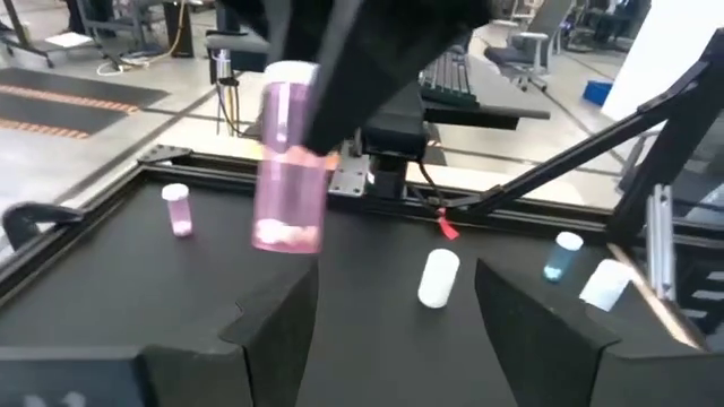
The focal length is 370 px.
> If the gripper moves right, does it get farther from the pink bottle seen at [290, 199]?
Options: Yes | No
Yes
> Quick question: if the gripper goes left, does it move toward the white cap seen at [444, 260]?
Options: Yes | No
No
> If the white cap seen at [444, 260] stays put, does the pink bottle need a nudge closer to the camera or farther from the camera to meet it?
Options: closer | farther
farther
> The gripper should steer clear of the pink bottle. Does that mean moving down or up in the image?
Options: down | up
down
